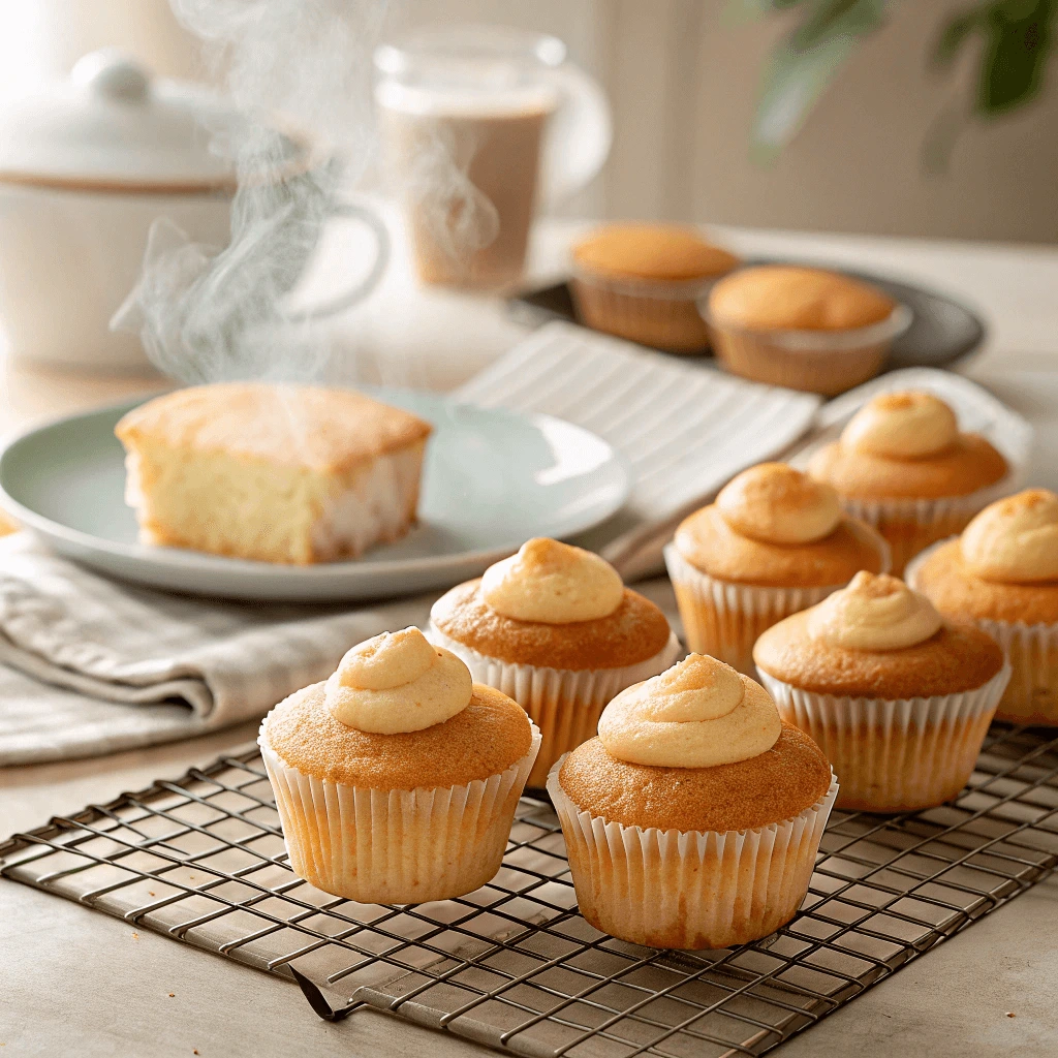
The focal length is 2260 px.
How far apart, point to point, are the glass mug near (485, 143) and the white paper cupcake liner near (689, 875) in centimetres? -> ~53.1 cm
Not the pixel distance, the real one: how far is the cupcake near (693, 810) from the slice of pound cake near (273, 472) in centimetres? -> ~23.8 cm
How far apart, point to point, are the cake crust near (273, 424) and the swirl of frosting near (690, 717) in centimetres? -> ~24.8 cm
For this image, determine the depth of the white paper cupcake liner near (689, 875). I need it in centimetres. -> ~54.8 cm
